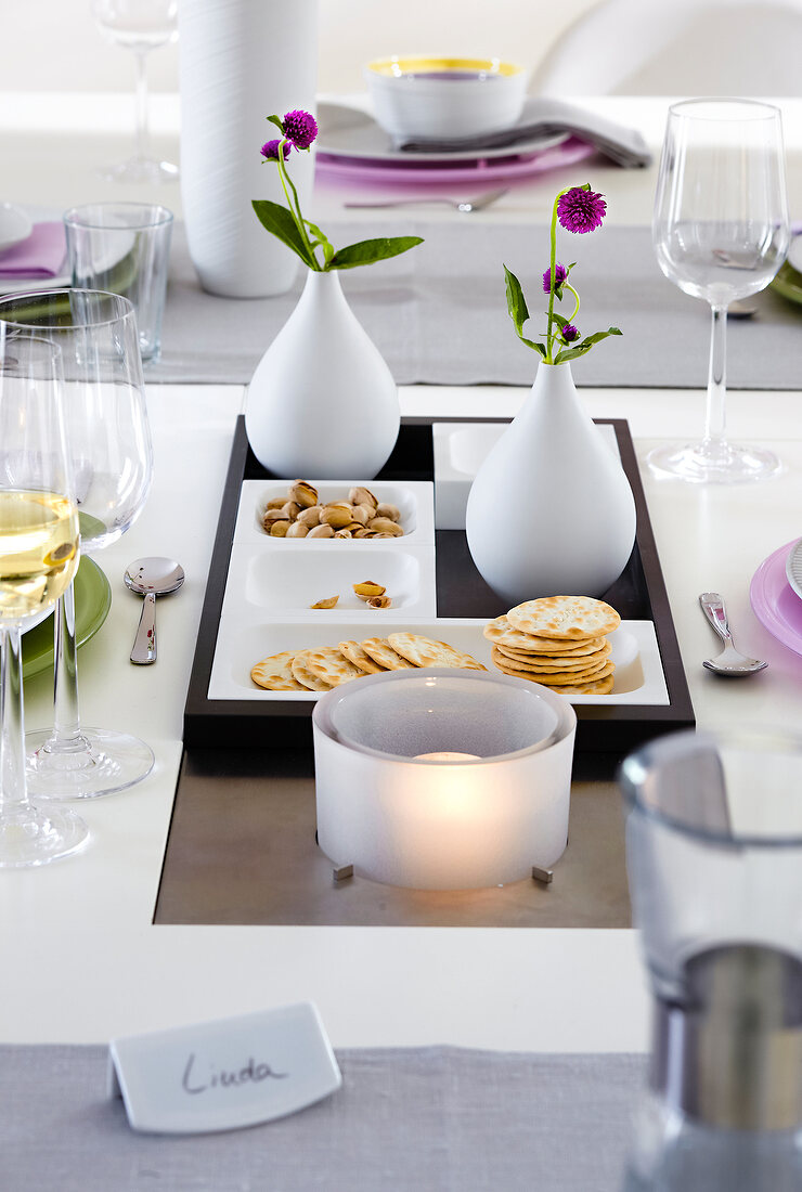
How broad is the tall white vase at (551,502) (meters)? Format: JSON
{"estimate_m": 0.09}
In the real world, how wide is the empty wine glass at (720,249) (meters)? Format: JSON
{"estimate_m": 0.08}
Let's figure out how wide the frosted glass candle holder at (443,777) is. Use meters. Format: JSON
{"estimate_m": 0.11}
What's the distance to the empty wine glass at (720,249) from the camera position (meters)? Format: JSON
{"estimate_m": 1.41}
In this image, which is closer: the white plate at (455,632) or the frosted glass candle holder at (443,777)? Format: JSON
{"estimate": "frosted glass candle holder"}
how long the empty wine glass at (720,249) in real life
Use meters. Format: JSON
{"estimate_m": 0.24}
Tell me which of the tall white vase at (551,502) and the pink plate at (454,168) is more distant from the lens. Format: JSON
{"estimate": "pink plate"}
